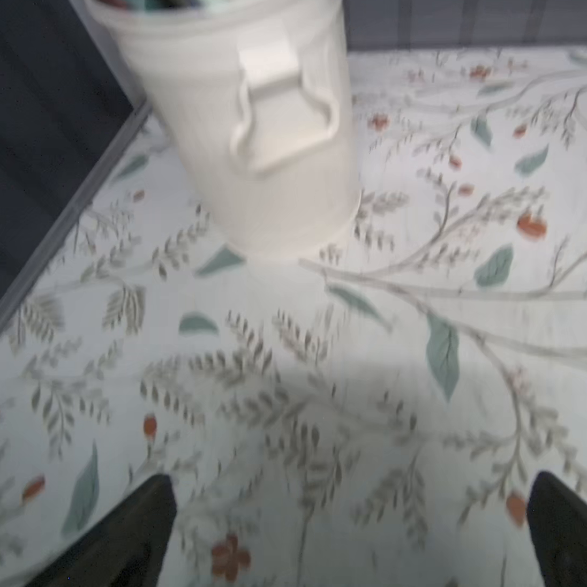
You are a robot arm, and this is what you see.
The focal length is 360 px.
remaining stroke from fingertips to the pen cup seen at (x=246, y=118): 7.7 cm
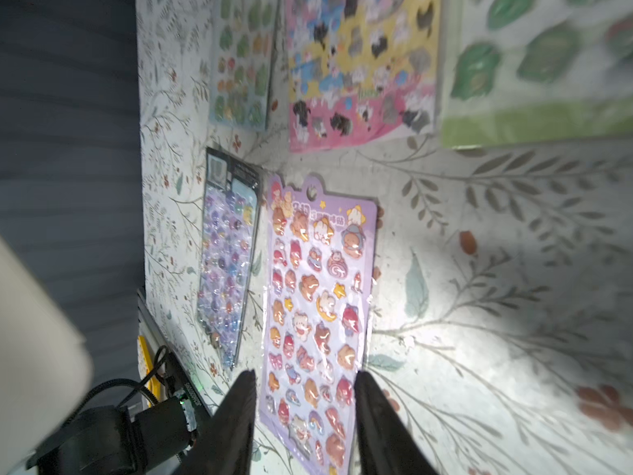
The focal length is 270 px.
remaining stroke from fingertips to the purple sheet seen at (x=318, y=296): 8.1 cm
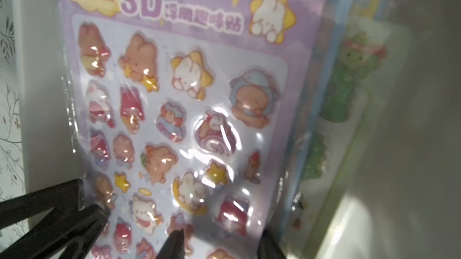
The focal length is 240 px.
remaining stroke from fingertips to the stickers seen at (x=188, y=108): 1.6 cm
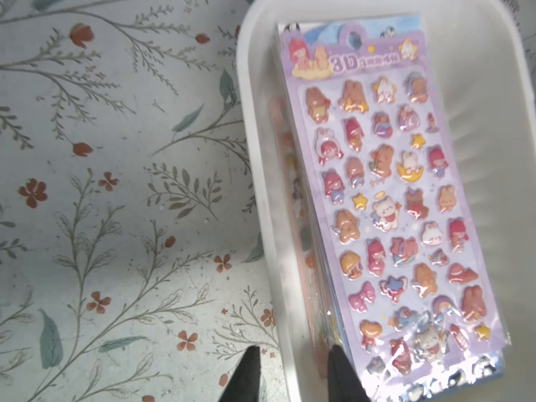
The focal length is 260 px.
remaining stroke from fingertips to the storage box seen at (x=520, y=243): 6.9 cm
